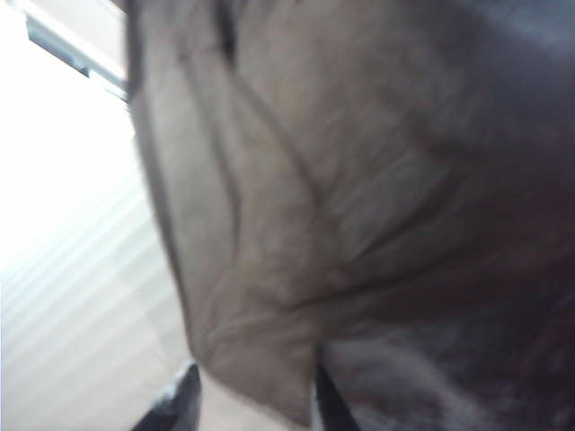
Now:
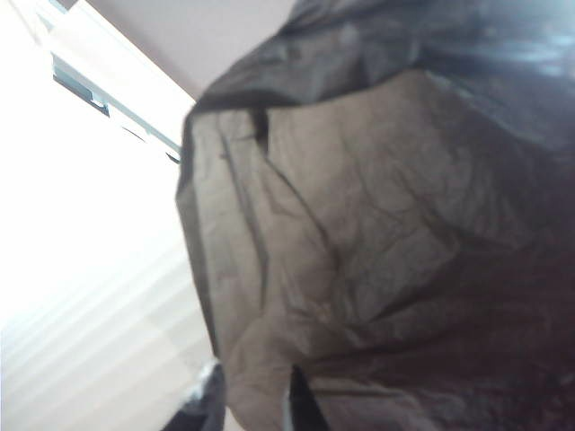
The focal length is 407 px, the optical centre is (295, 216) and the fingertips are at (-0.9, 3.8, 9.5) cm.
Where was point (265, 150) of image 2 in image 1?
[233, 66]
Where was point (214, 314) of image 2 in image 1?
[181, 262]
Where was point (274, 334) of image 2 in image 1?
[249, 284]
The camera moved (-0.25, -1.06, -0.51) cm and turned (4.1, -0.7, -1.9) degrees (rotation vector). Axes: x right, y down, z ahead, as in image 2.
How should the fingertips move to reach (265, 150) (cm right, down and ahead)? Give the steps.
Match in image 1: (233, 66)
Lens distortion: small
Without the rotation = (233, 66) rotated by (-4.1, 0.7, 1.9) degrees = (244, 97)
Shift in y = 97 - 150 = -53 px
Pixels from centre = 97 - 216 = -119 px
Depth = (focal length · move down - pixels from centre · move ahead) / shift = (407 · (-1.06) - (-119) · (-0.51)) / (-53) = (-431.42 - 60.69) / (-53) = -492.11 / (-53) = 9.3 cm
Right of the camera = (x - centre x) · depth / focal length = (265 - 295) · 9.3 / 407 = -0.7 cm
Down from the camera = (y - centre y) · depth / focal length = (150 - 216) · 9.3 / 407 = -1.5 cm
From the fingertips = (right, down, depth) - fingertips = (-0.7, -1.5, 9.3) - (-0.9, 3.8, 9.5) = (0.2, -5.3, -0.2) cm
Would closing now pinch that exact spot? no
